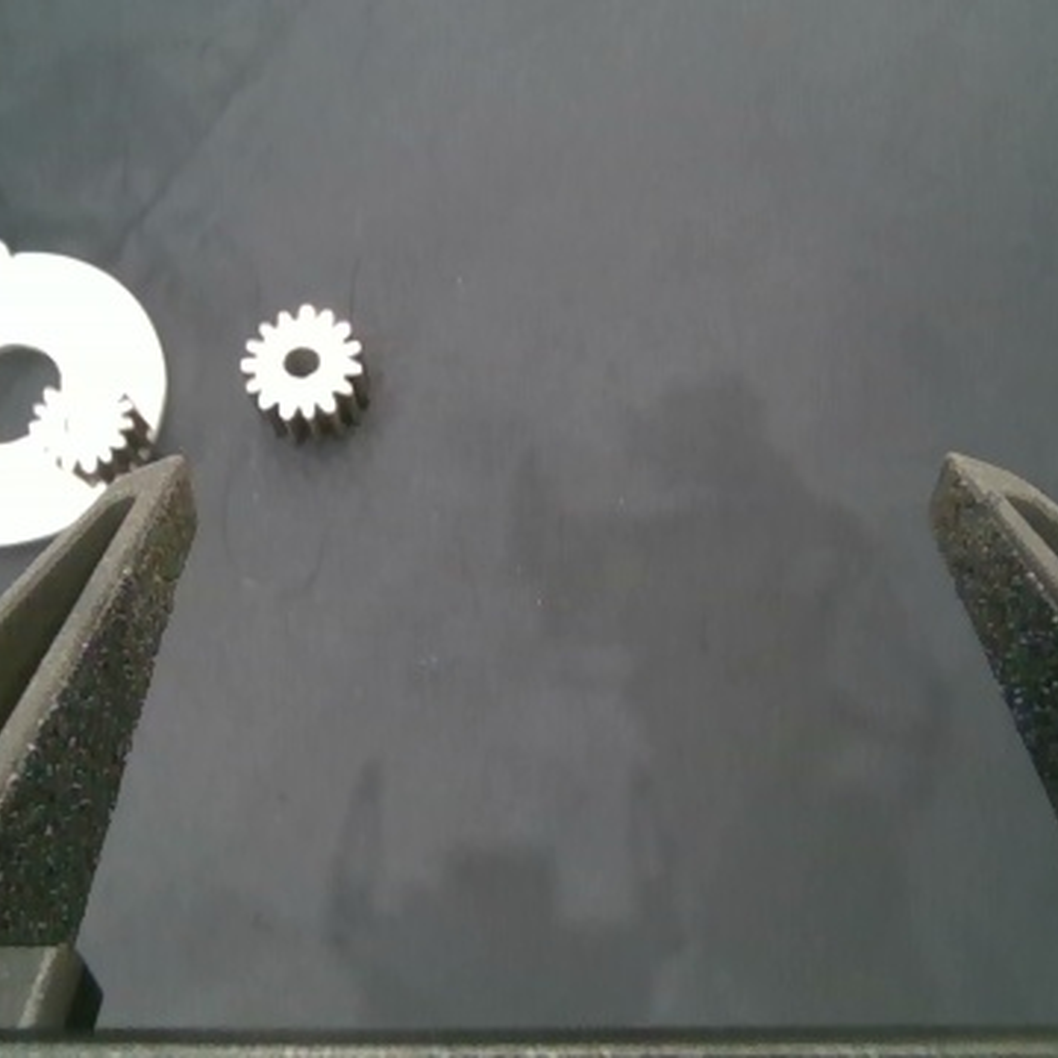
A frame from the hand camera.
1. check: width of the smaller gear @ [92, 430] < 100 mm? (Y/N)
Y
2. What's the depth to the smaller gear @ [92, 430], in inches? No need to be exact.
Estimated at 15 in.
